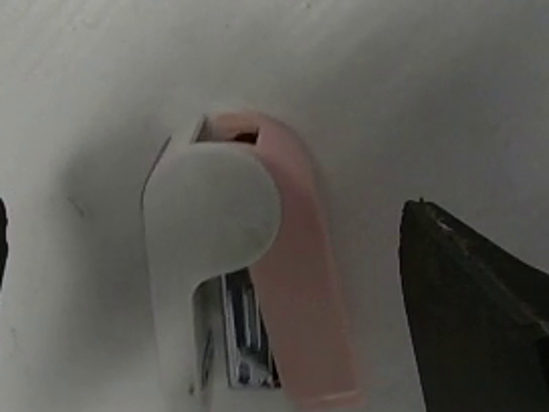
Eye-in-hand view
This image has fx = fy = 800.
### distance camera the surface at (158,332)
6.3 inches.

### Find out if the surface at (93,188) is farther than 3.7 inches from the camera
Yep.

### The surface at (227,202) is how far from the camera?
5.8 inches.

